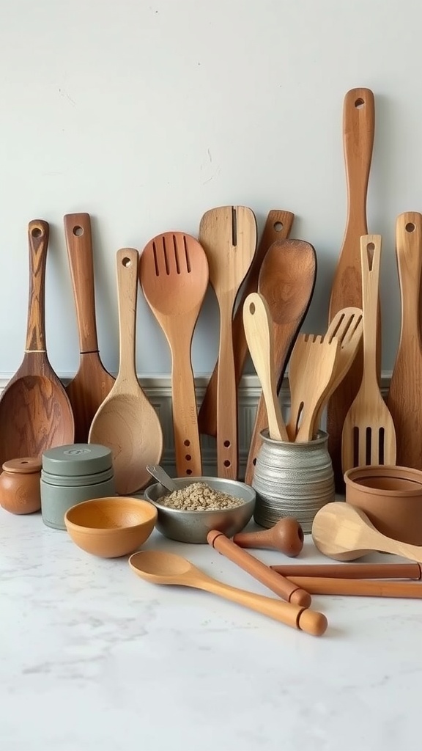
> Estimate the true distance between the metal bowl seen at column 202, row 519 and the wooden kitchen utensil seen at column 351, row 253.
~38 cm
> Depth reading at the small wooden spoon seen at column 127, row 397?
~127 cm
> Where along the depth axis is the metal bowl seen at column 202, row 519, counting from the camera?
~111 cm
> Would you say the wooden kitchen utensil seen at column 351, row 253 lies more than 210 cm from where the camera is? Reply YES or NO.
NO
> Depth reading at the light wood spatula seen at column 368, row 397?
~123 cm
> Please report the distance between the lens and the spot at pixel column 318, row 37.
~124 cm
